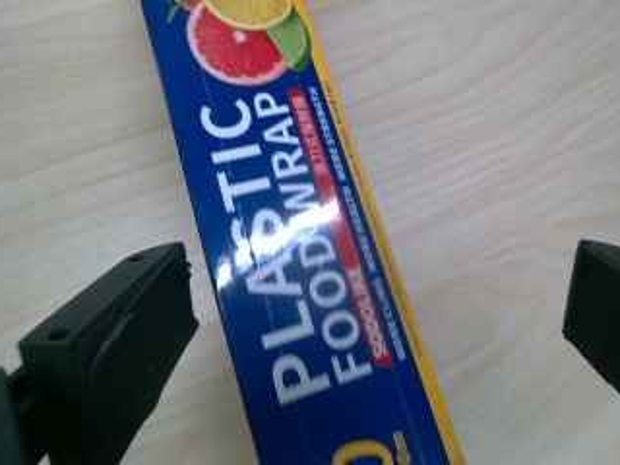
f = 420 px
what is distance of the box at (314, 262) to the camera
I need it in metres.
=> 0.114
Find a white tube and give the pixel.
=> white tube not found
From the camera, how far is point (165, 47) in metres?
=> 0.125
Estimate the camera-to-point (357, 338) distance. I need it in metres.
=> 0.111
